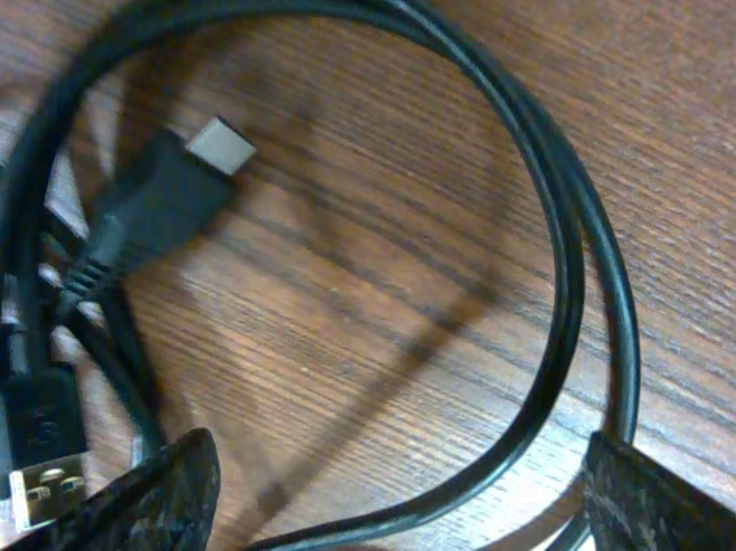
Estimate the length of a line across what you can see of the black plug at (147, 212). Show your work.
Real span ~ 6.0 cm
Edge pixels: (57, 303), (231, 129)
Span in pixels = sqrt((231 - 57)**2 + (303 - 129)**2) = 246 px
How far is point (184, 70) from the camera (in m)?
0.12
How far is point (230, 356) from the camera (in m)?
0.13
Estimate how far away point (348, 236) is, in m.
0.12
